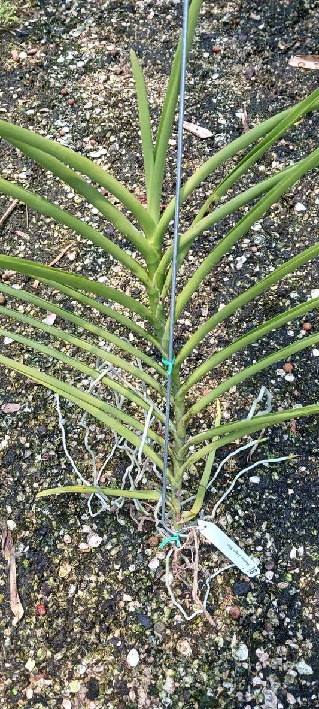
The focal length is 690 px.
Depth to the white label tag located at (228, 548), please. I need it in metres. ~0.884 metres
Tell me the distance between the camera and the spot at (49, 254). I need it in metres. ~1.232 metres
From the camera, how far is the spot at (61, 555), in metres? ~0.924 metres
